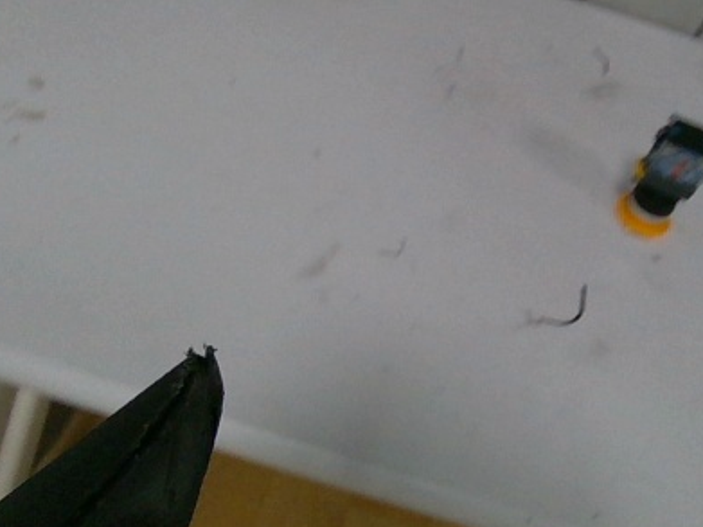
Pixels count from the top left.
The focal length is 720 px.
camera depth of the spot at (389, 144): 48 centimetres
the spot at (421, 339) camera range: 38 centimetres
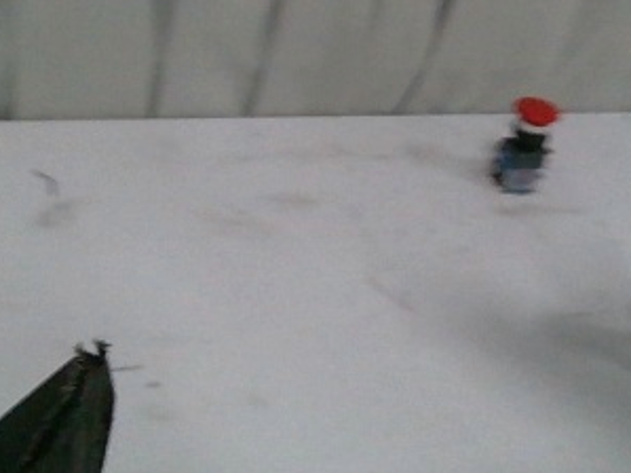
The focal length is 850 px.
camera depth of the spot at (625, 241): 67 centimetres
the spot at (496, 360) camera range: 55 centimetres
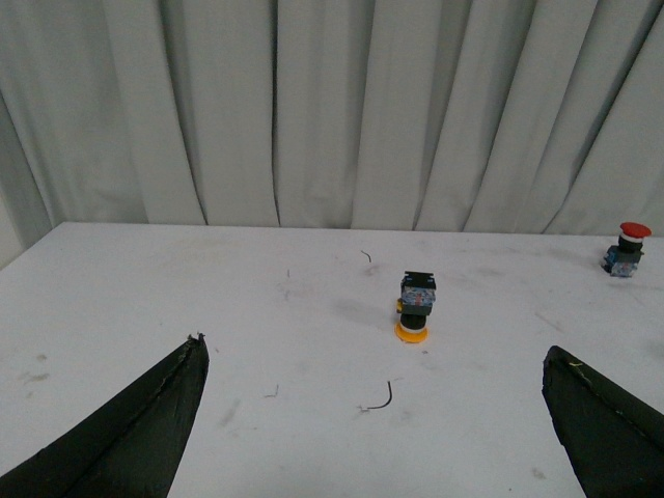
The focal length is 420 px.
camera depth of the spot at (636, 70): 55 centimetres
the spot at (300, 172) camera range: 64 centimetres
